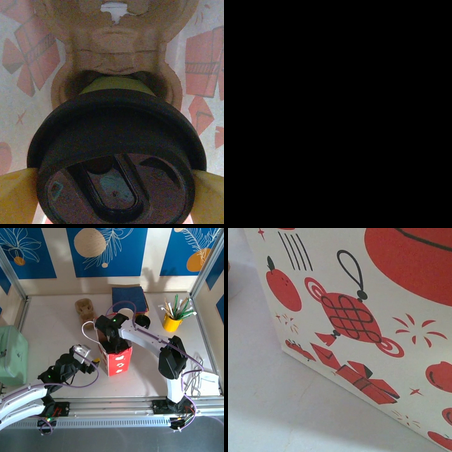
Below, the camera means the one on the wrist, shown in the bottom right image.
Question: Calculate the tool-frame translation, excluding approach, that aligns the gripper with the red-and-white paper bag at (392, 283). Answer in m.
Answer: 0.026 m right / 0.035 m up.

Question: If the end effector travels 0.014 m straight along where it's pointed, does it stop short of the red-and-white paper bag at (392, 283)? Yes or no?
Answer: Yes.

